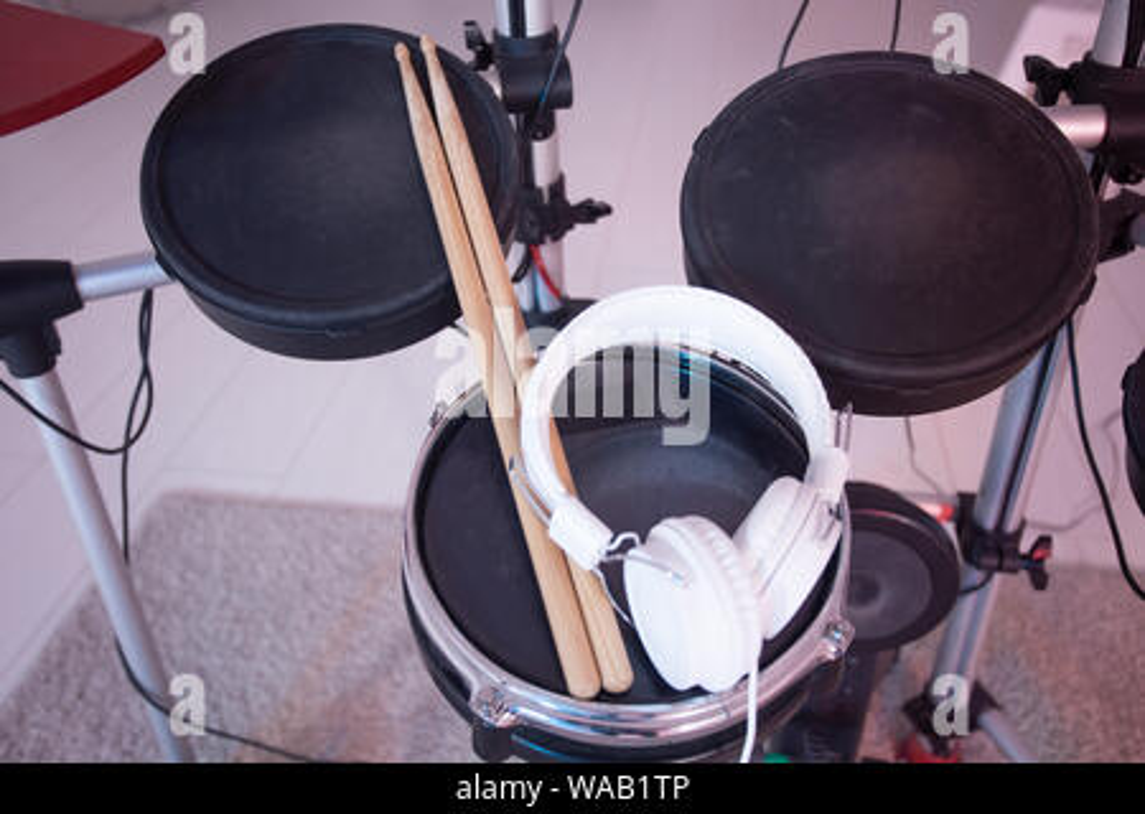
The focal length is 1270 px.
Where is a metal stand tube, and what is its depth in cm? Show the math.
Location: (103, 555)
Endpoints: (36, 377), (179, 759)
Apparent span = √((179 - 36)² + (759 - 377)²) = 408 px
Physical span ≈ 32.3 cm
Distance from the camera = focal length · physical span / apparent span = 1270 · 32.3 / 408 = 100.5 cm
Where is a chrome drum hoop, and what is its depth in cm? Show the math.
Location: (606, 716)
Endpoints: (413, 609), (835, 660)
Apparent span = √((835 - 413)² + (660 - 609)²) = 425 px
Physical span ≈ 21.5 cm
Distance from the camera = focal length · physical span / apparent span = 1270 · 21.5 / 425 = 64.2 cm
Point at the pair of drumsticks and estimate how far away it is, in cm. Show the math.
Location: (507, 372)
Endpoints: (405, 47), (594, 693)
Apparent span = √((594 - 405)² + (693 - 47)²) = 673 px
Physical span ≈ 37.5 cm
Distance from the camera = focal length · physical span / apparent span = 1270 · 37.5 / 673 = 70.8 cm
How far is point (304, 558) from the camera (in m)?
1.443
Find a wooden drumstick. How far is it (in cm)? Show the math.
Location: (497, 390)
Endpoints: (400, 44), (589, 695)
Apparent span = √((589 - 400)² + (695 - 44)²) = 678 px
Physical span ≈ 36.5 cm
Distance from the camera = focal length · physical span / apparent span = 1270 · 36.5 / 678 = 68.4 cm
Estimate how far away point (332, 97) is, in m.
0.807
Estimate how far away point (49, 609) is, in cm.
139.0
